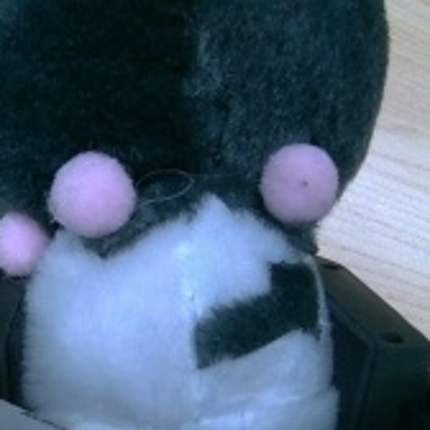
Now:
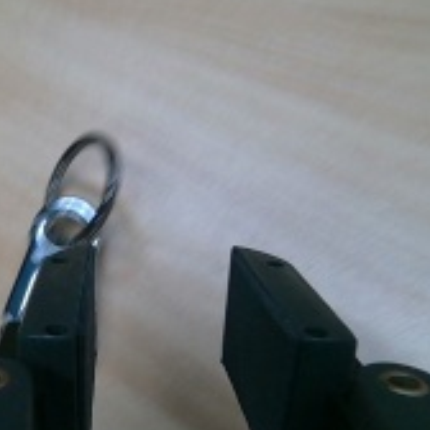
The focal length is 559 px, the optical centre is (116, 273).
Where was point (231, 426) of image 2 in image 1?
out of view
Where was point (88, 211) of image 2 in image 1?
out of view
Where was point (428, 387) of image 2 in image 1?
on the gripper
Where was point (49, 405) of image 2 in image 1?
on the gripper
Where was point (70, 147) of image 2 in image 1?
out of view
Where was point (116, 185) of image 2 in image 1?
out of view
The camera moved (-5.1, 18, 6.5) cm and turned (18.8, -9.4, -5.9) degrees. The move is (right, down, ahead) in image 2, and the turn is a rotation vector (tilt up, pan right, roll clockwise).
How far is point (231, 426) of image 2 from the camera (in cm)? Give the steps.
Same point in image 1: out of view, so can't triangulate
Estimated depth: about 12.2 cm
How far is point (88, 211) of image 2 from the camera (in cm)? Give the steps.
Same point in image 1: out of view, so can't triangulate
Estimated depth: about 14.9 cm
